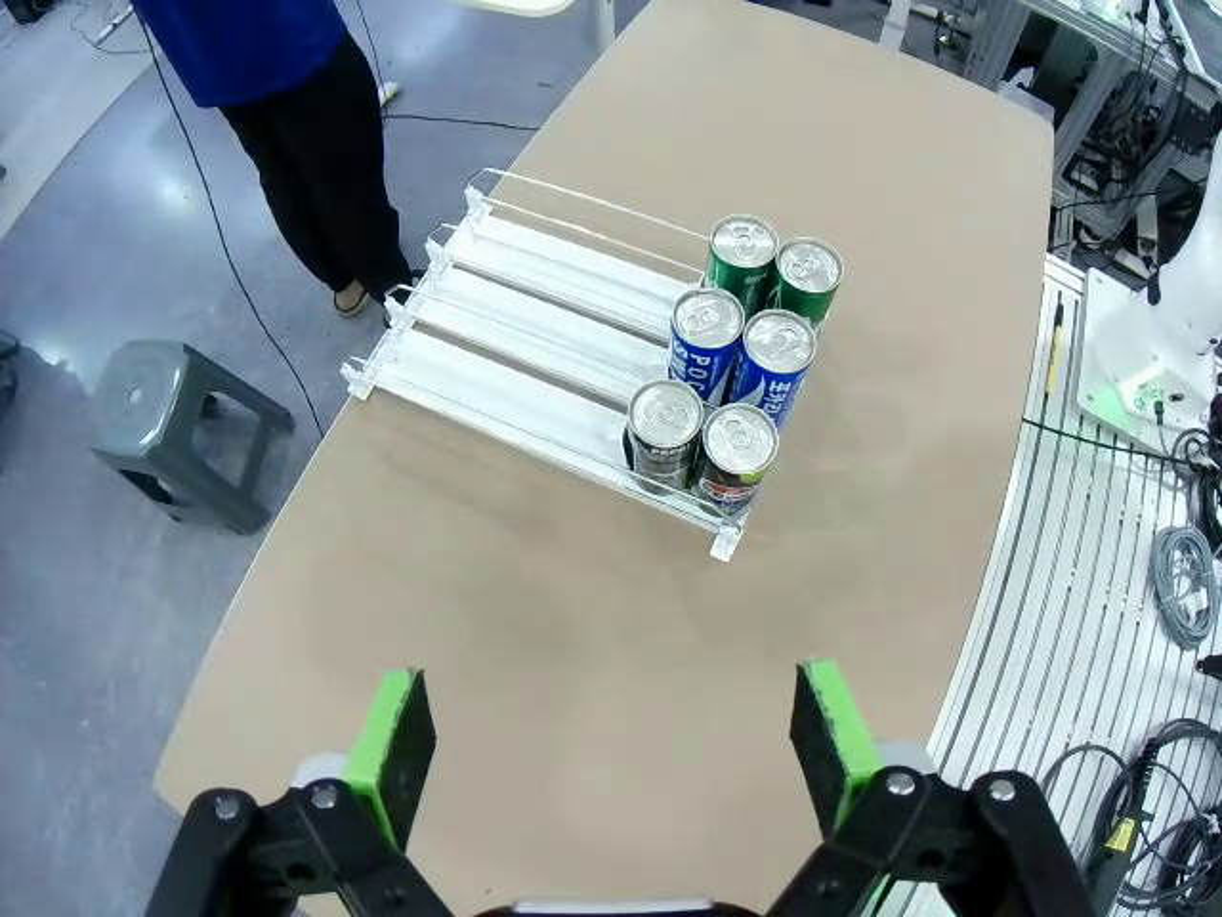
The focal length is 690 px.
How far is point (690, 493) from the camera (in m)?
0.556
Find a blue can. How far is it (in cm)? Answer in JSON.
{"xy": [707, 319], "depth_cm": 47.3}
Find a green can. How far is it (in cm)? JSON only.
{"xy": [745, 243], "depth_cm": 49.4}
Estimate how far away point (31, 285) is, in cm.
184.6
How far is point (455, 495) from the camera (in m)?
0.584
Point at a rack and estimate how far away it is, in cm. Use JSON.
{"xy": [527, 335], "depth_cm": 62.7}
